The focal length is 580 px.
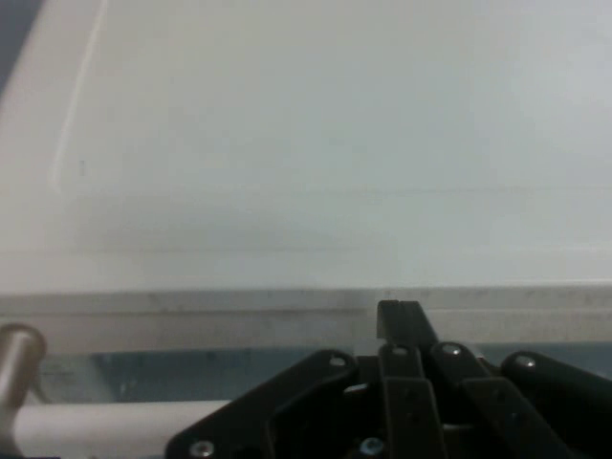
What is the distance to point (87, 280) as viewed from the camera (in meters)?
0.214

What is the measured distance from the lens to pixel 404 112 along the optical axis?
0.266m

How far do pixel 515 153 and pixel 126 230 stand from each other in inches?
6.51

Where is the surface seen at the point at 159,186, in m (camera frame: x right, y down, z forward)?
(-0.062, -0.018, 0.242)

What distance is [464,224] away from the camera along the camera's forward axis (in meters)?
0.225

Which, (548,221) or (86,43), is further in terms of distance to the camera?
(86,43)

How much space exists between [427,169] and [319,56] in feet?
0.291

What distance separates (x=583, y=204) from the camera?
0.232m

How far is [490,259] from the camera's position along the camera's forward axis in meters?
0.215

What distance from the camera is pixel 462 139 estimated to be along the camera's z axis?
10.05 inches

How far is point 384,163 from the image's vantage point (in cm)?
24.7

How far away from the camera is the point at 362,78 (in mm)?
281

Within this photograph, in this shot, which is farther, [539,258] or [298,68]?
[298,68]

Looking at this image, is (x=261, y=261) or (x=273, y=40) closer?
(x=261, y=261)

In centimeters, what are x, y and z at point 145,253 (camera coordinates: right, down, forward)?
(-6.1, 1.0, 22.1)

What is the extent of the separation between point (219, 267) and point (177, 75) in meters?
0.117

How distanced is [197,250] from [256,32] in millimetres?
139
